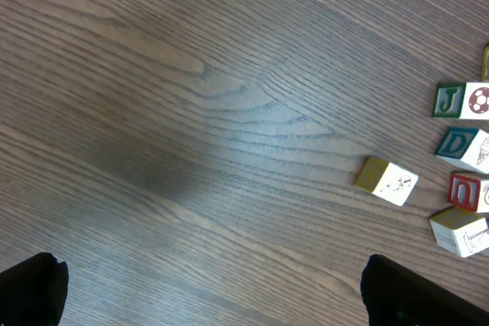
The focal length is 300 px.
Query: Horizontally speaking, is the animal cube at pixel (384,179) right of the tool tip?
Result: yes
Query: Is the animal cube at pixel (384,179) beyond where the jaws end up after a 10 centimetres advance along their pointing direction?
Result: yes
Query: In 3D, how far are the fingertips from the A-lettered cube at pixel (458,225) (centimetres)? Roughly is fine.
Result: 29 centimetres
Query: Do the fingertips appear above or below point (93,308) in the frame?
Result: above
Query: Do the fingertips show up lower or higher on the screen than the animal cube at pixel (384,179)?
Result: lower
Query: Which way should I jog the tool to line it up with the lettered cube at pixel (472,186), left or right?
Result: right
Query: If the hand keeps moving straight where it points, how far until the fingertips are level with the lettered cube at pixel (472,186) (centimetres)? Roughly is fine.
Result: 16 centimetres
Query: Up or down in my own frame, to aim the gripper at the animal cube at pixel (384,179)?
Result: down
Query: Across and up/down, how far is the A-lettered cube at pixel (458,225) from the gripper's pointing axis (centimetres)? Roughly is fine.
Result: 23 centimetres right / 9 centimetres down
